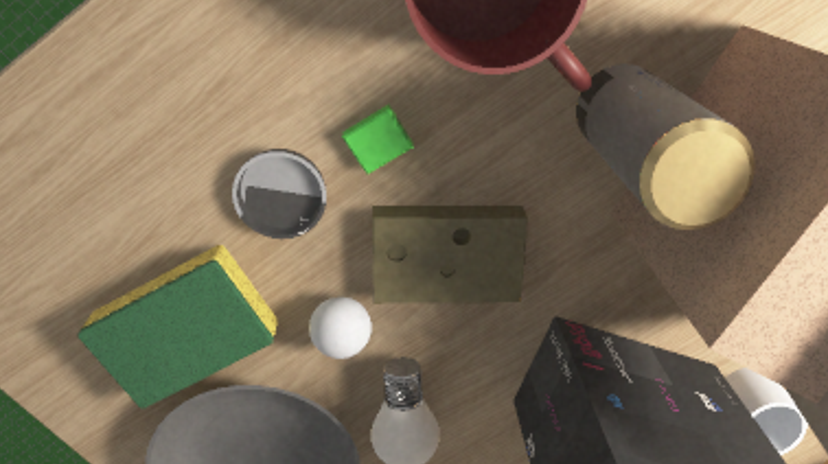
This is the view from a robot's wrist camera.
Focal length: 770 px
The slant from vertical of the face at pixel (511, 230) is 90°.
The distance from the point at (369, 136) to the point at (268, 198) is 7.6 cm.
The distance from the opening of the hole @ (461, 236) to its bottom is 0.9 cm.
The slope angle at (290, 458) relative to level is 0°.
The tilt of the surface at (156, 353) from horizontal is 0°.
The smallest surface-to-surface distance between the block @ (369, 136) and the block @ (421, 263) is 2.5 cm.
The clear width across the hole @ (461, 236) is 1.2 cm.
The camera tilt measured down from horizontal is 67°.
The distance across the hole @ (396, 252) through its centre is 1.2 cm.
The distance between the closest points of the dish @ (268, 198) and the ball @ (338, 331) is 4.6 cm.
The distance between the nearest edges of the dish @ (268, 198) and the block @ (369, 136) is 2.4 cm.
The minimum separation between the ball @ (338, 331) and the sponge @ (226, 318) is 2.3 cm.
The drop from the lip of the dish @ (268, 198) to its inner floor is 0.8 cm.
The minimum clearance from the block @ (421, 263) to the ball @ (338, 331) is 0.8 cm.
